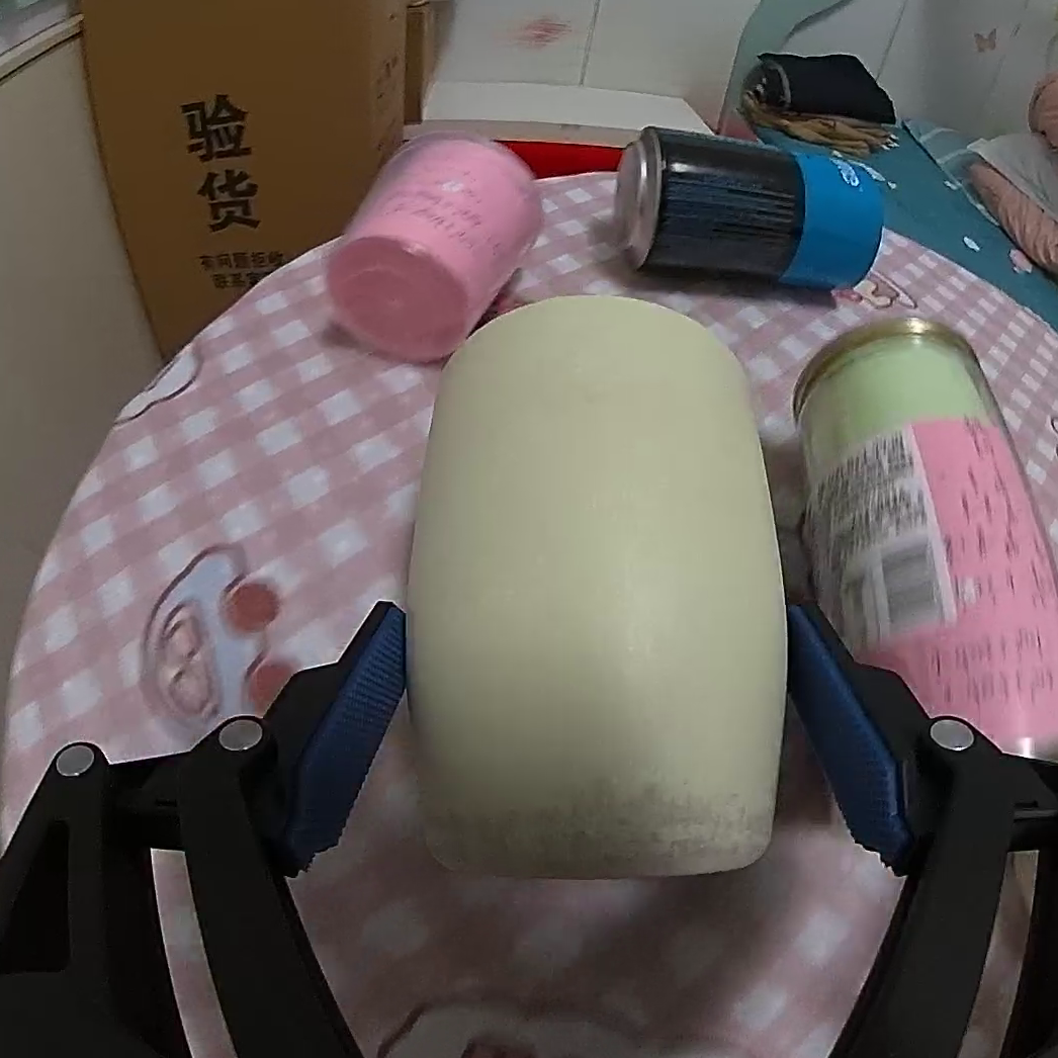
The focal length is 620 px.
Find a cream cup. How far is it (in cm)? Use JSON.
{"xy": [595, 563], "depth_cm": 9.3}
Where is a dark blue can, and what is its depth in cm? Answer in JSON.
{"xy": [747, 210], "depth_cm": 23.5}
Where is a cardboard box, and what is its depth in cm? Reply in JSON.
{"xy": [241, 130], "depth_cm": 67.3}
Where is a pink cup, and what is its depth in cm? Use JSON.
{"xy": [433, 262], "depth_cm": 18.4}
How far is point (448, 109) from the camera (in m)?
1.143
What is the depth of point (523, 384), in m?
0.114
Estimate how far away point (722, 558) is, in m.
0.101
